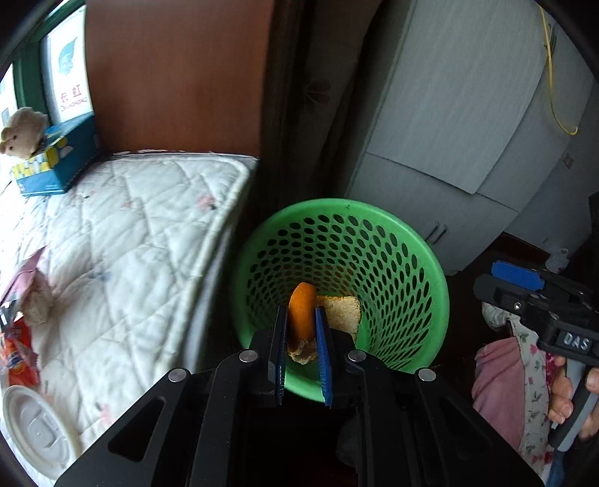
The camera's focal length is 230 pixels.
Operator: Given 28 cm, is the orange food scrap nearer the camera than that? Write 1 for yes and 0 for no.
Robot: 1
Operator: Where in the image do you see a quilted mattress, and how far from the camera (in centimeters)?
Robot: x=131, y=232, 19.7 cm
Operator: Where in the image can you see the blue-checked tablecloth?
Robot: not in frame
